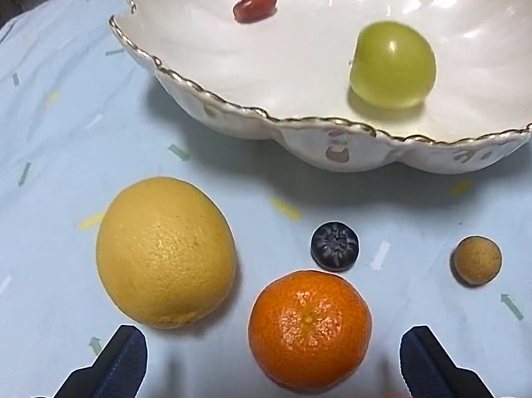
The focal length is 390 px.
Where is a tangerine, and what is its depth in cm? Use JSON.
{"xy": [310, 329], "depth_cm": 12.9}
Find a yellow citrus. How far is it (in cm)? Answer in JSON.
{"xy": [166, 252], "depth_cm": 12.7}
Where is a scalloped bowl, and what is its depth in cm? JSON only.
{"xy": [215, 109], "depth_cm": 13.9}
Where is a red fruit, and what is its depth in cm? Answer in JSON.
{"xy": [254, 6], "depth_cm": 23.6}
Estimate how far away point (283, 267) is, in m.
0.172
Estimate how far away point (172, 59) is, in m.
0.190
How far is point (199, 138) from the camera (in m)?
0.207
